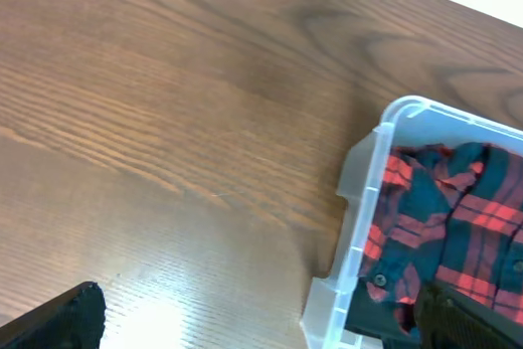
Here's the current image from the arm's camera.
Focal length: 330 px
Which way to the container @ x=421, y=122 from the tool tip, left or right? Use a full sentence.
Relative to the gripper, the container is on the right.

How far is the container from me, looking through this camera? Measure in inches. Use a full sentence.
The z-distance from the camera to the container is 11.8 in.

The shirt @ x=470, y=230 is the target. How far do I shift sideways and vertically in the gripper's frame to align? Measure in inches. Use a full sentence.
Aligning the claw with the shirt @ x=470, y=230 in the tool frame takes 8.1 in to the right and 4.0 in down.

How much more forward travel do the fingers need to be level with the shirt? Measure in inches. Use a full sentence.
Measured along the approach axis, the fingertips are short of the shirt by 7.2 in.

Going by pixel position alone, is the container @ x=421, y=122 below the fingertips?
No.

